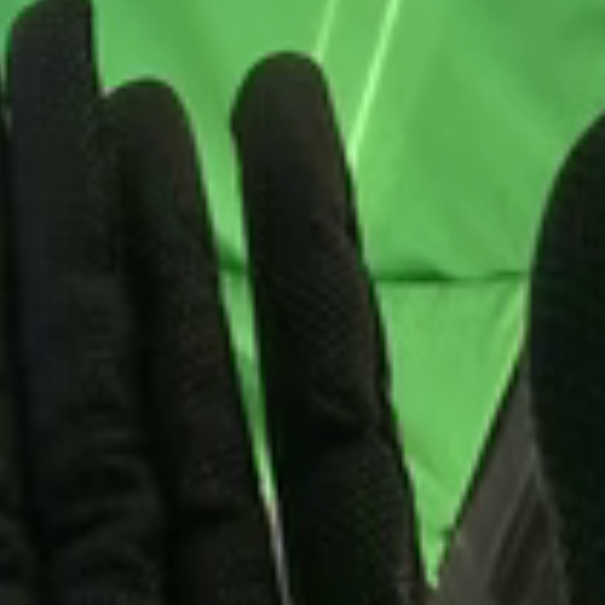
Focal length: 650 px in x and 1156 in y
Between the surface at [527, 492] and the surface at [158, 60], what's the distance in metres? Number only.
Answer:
2.04
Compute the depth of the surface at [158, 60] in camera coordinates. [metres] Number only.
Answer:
1.35
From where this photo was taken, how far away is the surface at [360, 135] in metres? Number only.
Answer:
1.47
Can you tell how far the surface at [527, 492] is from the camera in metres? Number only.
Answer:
2.84
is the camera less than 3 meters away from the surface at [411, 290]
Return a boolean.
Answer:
true
